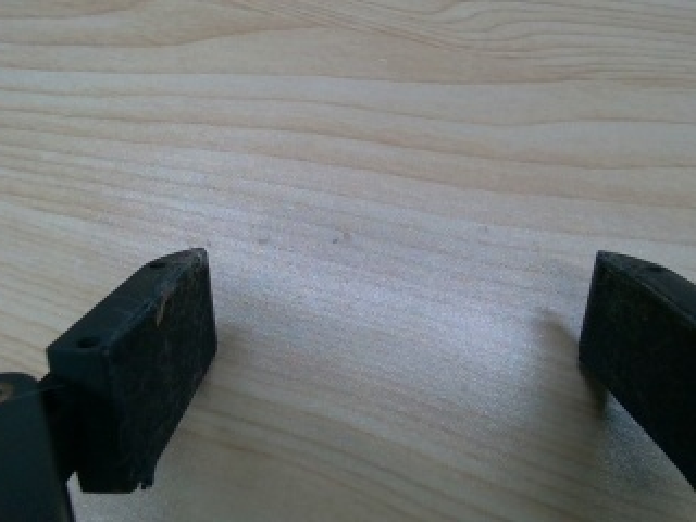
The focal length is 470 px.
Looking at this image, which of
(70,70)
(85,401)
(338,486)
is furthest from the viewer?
(70,70)

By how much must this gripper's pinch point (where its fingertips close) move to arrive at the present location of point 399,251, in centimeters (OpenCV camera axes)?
(0.1, -0.9, 0.4)

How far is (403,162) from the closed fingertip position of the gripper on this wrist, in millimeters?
36

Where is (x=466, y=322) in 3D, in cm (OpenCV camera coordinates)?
(2.7, 1.4, 10.9)

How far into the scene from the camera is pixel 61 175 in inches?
4.94

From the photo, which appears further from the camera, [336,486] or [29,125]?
[29,125]

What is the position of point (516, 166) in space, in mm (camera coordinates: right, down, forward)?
(45, -25, 126)

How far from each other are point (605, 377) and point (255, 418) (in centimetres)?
7.0

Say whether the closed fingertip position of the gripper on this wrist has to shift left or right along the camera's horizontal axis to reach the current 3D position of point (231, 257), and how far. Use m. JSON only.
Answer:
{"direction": "left", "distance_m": 0.040}

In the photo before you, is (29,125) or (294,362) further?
(29,125)

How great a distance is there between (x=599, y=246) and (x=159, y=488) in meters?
0.11

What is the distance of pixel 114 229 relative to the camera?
0.12 metres

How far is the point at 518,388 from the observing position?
0.10 metres

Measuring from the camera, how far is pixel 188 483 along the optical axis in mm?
96

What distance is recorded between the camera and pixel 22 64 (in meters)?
0.14

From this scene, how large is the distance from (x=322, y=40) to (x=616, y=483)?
0.14 m

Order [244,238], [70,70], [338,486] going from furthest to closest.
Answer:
[70,70] → [244,238] → [338,486]

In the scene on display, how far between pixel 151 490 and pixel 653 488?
0.10 metres

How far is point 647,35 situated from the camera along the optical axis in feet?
0.48

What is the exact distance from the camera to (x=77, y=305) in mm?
111

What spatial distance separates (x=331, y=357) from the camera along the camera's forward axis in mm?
106

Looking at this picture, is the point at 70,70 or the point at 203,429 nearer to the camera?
the point at 203,429

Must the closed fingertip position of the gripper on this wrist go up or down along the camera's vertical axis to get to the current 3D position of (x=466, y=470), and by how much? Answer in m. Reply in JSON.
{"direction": "down", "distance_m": 0.036}

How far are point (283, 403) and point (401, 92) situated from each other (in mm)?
92

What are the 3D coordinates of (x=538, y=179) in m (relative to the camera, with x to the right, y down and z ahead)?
(0.051, -0.022, 0.124)

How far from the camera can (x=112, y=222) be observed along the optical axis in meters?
0.12

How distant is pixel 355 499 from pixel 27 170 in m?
0.12
